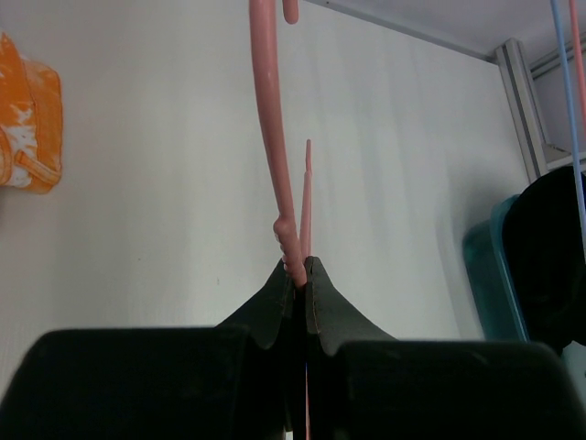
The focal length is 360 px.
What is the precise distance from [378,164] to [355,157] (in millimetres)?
43

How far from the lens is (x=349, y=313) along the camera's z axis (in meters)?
0.091

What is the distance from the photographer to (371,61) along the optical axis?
594 millimetres

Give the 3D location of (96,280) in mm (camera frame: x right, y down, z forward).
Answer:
(-198, 59, 348)

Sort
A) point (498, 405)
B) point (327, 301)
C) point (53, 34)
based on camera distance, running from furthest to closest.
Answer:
point (53, 34) → point (327, 301) → point (498, 405)

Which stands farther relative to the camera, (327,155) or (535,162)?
(535,162)

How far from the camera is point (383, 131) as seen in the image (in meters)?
0.569

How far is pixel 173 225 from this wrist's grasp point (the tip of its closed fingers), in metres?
0.281

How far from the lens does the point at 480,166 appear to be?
66.0 centimetres

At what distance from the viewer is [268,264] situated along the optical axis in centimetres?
43.3

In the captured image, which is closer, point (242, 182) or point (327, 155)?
point (242, 182)

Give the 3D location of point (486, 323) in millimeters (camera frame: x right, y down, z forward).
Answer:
(295, 160, 554)

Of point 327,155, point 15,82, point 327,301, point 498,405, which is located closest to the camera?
point 498,405

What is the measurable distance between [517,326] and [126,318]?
0.495 metres

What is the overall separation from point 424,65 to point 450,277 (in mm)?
387

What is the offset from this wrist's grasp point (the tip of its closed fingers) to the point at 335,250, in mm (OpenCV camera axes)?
(50, 21, 330)

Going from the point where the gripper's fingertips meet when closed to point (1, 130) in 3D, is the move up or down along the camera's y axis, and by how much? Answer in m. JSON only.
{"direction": "up", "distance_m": 0.091}

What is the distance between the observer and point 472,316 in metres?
0.564

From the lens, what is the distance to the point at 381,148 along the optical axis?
55.9 cm

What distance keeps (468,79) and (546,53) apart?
25.9 centimetres

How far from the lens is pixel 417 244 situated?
1.792 ft

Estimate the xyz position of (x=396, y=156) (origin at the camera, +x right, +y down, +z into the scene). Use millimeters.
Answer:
(158, -102, 570)

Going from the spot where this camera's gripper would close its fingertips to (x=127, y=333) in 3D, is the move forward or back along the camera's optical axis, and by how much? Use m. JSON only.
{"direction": "back", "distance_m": 0.114}

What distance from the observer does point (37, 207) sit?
0.340m

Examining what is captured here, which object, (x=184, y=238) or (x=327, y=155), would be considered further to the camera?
(x=327, y=155)

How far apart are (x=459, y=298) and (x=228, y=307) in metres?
0.369
